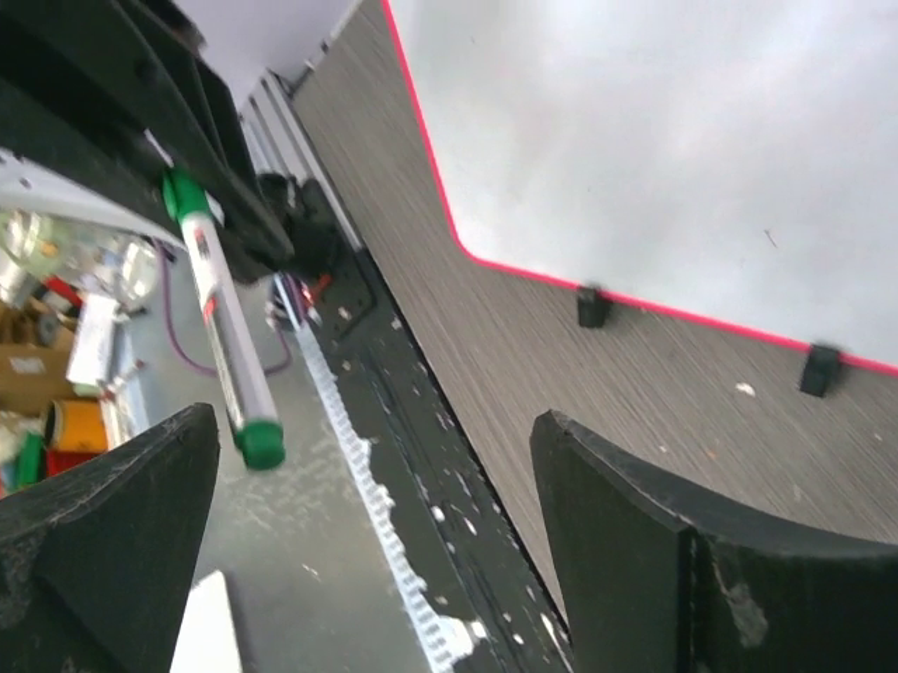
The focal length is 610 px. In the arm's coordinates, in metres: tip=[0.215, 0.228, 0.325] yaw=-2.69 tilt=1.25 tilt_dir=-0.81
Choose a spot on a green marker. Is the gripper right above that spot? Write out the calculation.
Green marker: pixel (235, 354)
Going straight down, the gripper lands at: (718, 465)
Error right in the image ≈ -0.024 m
Error up in the image ≈ 0.015 m
Image right, in the arm's axes = (cos(yaw), sin(yaw)) = (cos(-2.69), sin(-2.69)) = (-0.900, -0.436)
Image up, in the arm's axes = (-sin(yaw), cos(yaw)) = (0.436, -0.900)
Move = error right × image right + error up × image up = -0.024 × (-0.900, -0.436) + 0.015 × (0.436, -0.900) = (0.028, -0.003) m
Target = tip + move = (0.215, 0.228) + (0.028, -0.003) = (0.243, 0.225) m
Length of the move = √(0.028² + (-0.003)²) = 0.028 m
Lined up (within 0.02 m)? 0.028 ≥ 0.02, so no
